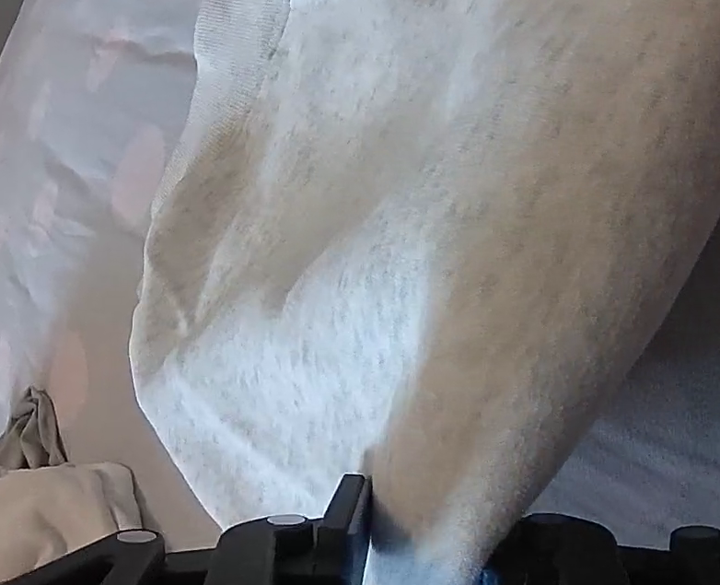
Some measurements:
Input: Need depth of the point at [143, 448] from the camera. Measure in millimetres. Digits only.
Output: 326
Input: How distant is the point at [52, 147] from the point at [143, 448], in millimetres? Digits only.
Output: 342
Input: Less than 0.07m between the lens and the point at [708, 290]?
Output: No
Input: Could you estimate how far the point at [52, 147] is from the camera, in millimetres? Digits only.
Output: 548
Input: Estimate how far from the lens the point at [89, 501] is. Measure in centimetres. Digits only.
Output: 32.5
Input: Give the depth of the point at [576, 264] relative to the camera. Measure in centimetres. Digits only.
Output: 10.8
